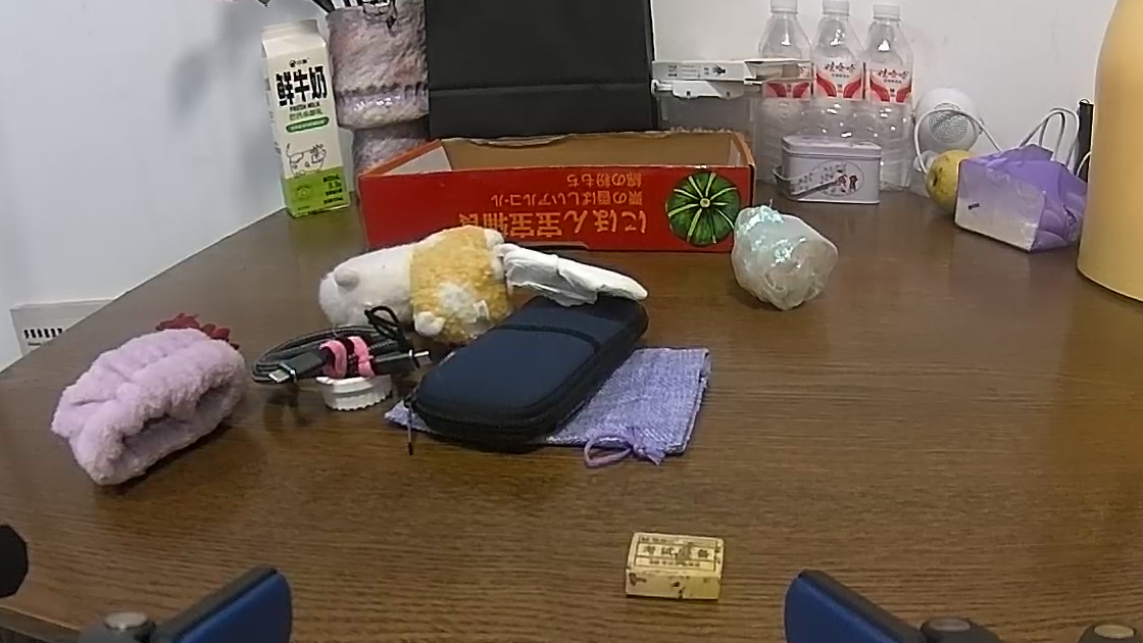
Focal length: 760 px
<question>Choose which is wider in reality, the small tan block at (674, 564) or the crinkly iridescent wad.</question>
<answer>crinkly iridescent wad</answer>
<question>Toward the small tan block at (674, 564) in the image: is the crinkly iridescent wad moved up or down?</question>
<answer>down</answer>
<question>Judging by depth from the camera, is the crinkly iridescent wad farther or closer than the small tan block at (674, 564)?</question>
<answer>farther</answer>
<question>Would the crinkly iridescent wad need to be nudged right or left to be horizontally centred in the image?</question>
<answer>left</answer>
